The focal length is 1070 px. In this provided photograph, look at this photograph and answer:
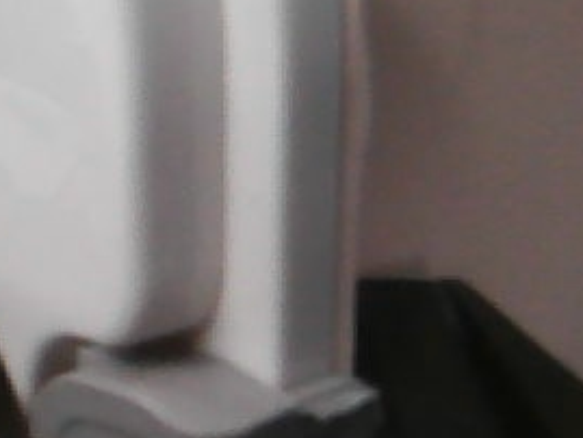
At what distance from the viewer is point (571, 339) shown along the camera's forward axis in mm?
147

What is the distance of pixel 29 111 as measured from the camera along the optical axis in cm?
10.3

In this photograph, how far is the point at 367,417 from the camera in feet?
0.31

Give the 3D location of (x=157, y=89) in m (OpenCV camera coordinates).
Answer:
(-0.011, -0.011, 0.091)

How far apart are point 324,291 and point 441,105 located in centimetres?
2.7

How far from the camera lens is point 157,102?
9.2 cm

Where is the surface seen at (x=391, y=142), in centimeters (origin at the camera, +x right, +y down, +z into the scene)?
(1.0, -0.8, 10.9)

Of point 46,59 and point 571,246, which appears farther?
point 571,246

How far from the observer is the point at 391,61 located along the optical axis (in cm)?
10.4

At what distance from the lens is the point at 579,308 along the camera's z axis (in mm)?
145

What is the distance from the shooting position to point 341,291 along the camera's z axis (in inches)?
3.82

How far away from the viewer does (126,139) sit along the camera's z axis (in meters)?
0.09

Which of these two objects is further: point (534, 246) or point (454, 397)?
point (534, 246)

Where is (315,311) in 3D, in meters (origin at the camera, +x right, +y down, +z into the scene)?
(0.002, 0.008, 0.096)

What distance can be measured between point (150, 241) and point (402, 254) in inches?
1.21

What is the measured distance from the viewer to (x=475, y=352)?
10.2 centimetres

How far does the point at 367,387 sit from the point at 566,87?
0.05 m

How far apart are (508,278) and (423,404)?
0.132ft

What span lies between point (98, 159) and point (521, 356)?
41 mm
